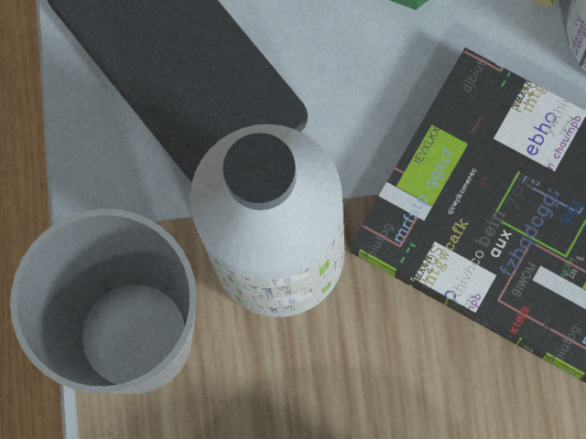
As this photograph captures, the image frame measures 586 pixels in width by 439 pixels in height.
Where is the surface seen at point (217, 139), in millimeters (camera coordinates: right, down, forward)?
(-39, -41, 860)

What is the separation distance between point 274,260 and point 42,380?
1.04 m

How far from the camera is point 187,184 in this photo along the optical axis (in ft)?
2.83

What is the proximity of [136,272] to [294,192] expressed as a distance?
15.1 centimetres

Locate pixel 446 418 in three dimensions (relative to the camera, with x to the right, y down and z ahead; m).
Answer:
(0.077, 0.100, 0.832)

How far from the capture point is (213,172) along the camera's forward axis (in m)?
0.72

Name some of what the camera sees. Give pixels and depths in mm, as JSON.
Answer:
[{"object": "cup", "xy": [105, 303], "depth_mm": 847}]

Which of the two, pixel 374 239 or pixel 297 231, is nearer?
pixel 297 231

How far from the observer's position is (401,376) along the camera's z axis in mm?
837

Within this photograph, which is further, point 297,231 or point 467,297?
point 467,297

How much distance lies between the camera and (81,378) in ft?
2.56

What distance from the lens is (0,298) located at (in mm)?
1741

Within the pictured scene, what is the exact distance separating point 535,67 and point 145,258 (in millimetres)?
232

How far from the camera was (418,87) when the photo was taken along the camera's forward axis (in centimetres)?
87.1

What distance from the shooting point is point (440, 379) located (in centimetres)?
83.6

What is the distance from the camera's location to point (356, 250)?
83.6 centimetres

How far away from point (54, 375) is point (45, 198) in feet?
3.42
